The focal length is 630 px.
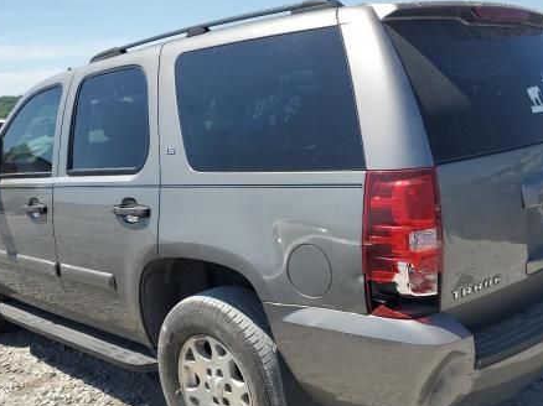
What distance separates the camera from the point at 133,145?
10.4ft

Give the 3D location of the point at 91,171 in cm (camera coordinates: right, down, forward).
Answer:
(-98, -17, 341)

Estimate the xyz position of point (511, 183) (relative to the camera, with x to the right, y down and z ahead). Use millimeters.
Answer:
(911, -72, 2408)

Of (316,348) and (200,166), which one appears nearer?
(316,348)

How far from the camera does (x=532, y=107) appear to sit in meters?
2.68

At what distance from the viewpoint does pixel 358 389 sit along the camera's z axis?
232cm

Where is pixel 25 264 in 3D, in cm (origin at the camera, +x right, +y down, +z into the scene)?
(-157, 39, 397)

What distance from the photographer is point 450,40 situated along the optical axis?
99.0 inches

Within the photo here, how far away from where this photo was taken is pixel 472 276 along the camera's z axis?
2291mm

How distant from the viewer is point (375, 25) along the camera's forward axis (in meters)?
2.34

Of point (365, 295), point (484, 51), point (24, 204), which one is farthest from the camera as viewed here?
point (24, 204)

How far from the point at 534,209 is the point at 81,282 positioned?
2.36 m

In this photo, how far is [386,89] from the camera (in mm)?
2237

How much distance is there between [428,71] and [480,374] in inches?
44.1

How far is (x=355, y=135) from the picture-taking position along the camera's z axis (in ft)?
7.47

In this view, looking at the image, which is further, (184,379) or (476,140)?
(184,379)

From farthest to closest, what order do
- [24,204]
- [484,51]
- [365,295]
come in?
[24,204]
[484,51]
[365,295]

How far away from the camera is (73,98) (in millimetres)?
3693

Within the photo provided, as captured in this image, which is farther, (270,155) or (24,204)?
(24,204)

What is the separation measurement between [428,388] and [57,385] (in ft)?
8.98

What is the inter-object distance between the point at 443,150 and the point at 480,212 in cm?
28

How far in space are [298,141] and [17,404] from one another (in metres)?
2.63

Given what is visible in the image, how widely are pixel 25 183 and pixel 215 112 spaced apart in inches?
65.9
